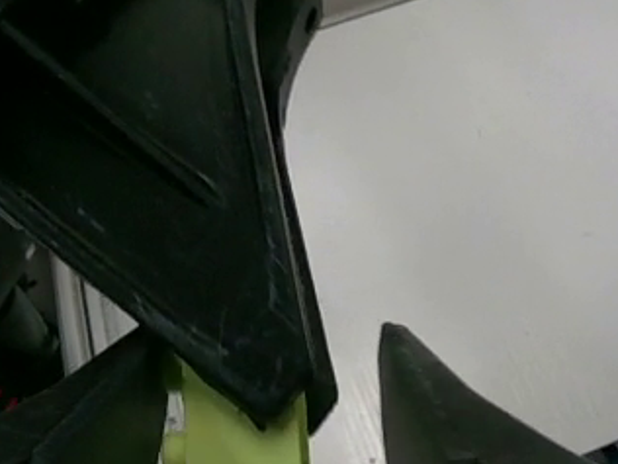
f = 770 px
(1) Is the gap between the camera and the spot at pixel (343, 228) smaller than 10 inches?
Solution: no
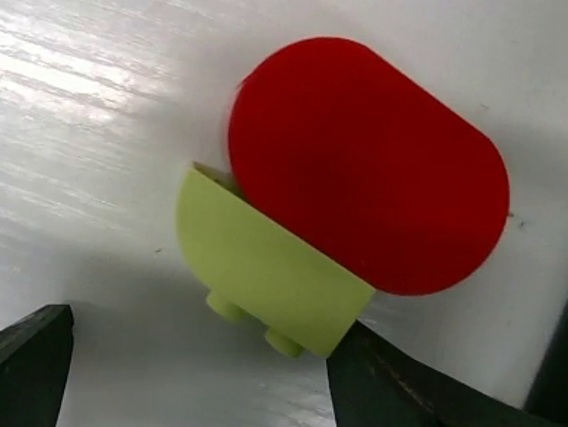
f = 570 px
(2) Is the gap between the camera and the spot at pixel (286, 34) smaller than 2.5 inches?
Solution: no
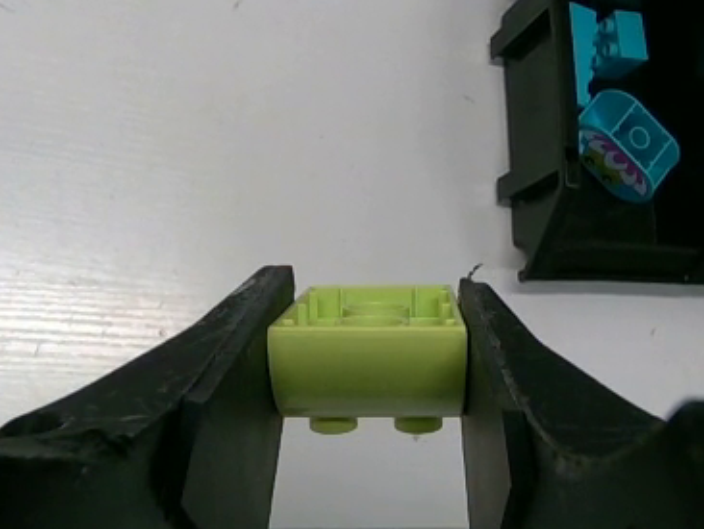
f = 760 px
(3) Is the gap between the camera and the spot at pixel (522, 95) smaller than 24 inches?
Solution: yes
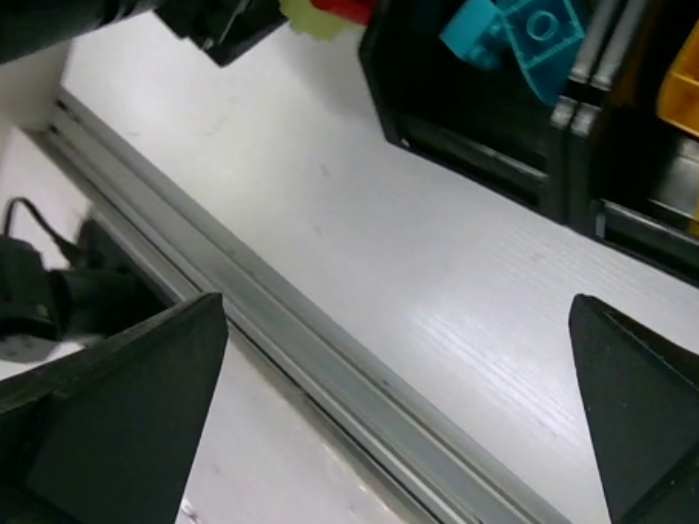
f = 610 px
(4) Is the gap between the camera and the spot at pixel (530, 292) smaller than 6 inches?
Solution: no
